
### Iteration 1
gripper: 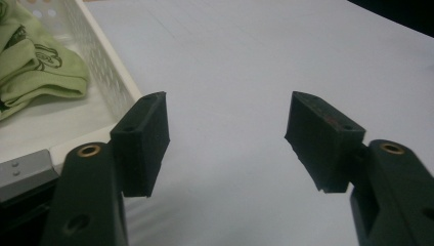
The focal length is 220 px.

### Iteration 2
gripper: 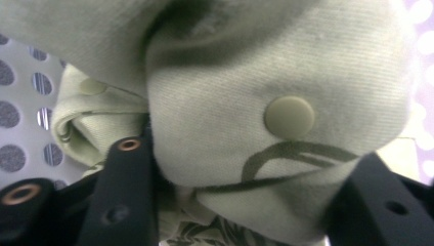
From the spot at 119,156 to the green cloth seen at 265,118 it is two inches.
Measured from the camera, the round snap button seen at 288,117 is two inches away.
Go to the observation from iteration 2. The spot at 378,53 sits two inches from the camera.

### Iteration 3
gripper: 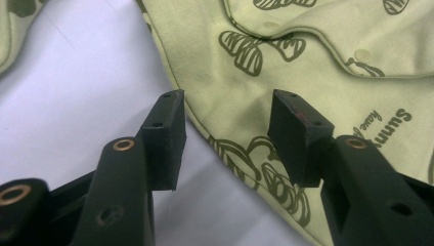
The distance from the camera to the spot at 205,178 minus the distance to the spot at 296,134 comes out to one inch.

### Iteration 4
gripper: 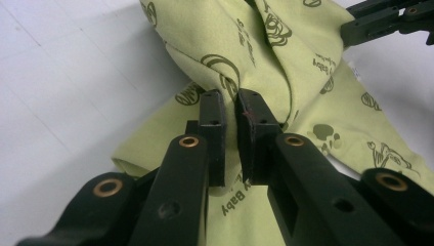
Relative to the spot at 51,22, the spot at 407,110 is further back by five inches.

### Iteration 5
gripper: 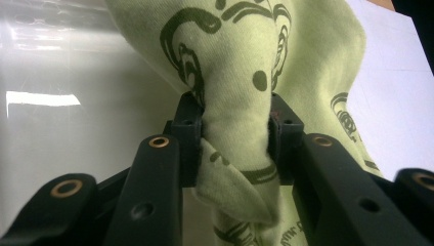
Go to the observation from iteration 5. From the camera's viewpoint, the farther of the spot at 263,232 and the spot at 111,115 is the spot at 111,115.
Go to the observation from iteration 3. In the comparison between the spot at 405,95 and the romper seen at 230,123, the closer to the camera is the romper seen at 230,123.
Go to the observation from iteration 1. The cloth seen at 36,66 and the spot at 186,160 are six inches apart.
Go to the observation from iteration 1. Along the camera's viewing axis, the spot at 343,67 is thirteen inches out.
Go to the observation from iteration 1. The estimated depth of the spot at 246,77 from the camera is eleven inches.
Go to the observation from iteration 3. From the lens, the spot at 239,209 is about four inches away.
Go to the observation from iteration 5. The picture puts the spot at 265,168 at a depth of three inches.
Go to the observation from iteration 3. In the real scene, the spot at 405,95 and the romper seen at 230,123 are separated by four inches, point to point.
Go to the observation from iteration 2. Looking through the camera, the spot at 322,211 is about three inches away.
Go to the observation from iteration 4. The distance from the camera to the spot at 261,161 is three inches.
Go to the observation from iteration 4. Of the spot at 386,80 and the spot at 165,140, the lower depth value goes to the spot at 165,140.
